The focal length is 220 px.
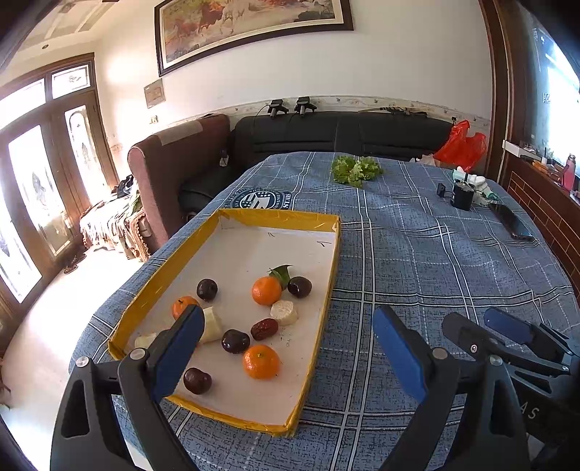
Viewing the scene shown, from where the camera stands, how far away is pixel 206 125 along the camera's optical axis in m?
1.459

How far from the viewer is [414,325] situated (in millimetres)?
221

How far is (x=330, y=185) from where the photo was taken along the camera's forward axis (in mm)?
518

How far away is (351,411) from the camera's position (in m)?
0.157

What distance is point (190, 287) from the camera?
29.8 cm

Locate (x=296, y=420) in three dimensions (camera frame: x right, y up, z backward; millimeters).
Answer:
(6, -155, -150)

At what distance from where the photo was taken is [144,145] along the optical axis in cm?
101.0

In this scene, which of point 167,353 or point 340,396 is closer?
point 167,353

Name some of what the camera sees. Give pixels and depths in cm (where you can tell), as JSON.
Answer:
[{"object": "white floor", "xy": [328, 270]}, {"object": "white round slice", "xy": [284, 312], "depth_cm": 24.0}, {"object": "wrinkled red-brown date", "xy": [264, 329], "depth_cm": 22.4}, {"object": "black cylindrical cup", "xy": [461, 195], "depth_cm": 39.4}, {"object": "small orange mandarin", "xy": [182, 306]}, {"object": "leafed mandarin", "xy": [266, 289], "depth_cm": 25.7}]

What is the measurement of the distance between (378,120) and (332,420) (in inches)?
64.79

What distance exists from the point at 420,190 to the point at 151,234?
163.6 centimetres

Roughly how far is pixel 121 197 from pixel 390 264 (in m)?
2.517

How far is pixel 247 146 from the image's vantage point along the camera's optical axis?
1576mm

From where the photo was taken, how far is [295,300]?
27.2 cm

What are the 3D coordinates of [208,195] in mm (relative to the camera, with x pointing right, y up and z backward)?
(-496, 300, -1298)

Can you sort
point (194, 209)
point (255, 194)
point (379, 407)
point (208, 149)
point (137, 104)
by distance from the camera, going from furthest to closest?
point (137, 104) → point (208, 149) → point (194, 209) → point (255, 194) → point (379, 407)

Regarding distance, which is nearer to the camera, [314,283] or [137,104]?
[314,283]

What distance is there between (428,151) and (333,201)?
130.7 cm
